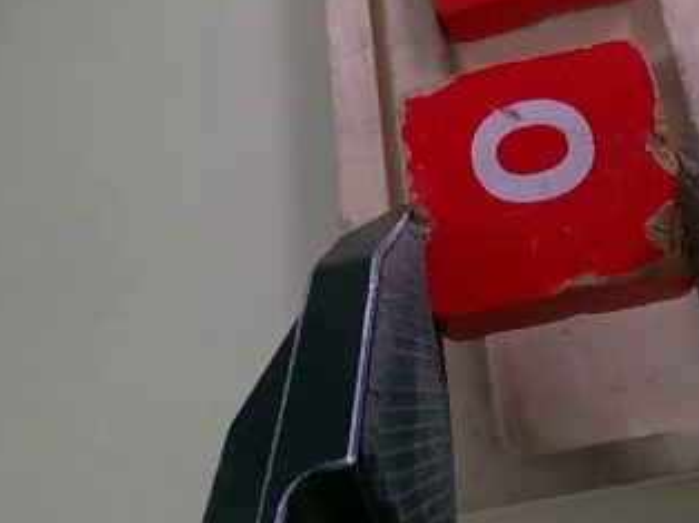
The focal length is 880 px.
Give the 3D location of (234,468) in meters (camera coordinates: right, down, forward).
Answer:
(-0.008, 0.015, 0.069)

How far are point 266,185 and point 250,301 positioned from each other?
0.019 meters

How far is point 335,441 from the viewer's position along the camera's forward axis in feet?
0.220

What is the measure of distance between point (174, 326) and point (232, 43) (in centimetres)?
5.0

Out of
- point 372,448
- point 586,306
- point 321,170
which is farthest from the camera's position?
point 321,170

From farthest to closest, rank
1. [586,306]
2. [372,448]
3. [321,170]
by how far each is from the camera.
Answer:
[321,170]
[586,306]
[372,448]

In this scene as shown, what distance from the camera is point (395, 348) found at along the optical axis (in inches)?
3.16

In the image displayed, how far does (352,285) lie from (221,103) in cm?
7.6

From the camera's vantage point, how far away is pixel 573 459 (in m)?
0.110

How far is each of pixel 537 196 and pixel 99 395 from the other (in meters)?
0.075

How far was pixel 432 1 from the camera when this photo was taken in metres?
0.135

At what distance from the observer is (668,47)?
0.122 m

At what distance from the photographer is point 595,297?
0.093 m

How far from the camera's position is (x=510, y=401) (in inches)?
4.52

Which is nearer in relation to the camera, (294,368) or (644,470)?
(294,368)

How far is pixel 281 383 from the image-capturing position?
73 millimetres

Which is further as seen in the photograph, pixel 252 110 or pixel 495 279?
pixel 252 110

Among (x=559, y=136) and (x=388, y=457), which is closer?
(x=388, y=457)

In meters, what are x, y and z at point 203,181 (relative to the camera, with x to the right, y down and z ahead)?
(-0.023, -0.013, 0.146)

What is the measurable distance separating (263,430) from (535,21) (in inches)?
3.31

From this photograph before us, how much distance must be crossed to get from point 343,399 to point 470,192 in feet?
0.128

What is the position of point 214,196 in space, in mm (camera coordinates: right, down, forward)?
(-21, -10, 144)

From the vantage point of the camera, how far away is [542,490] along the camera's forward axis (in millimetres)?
109
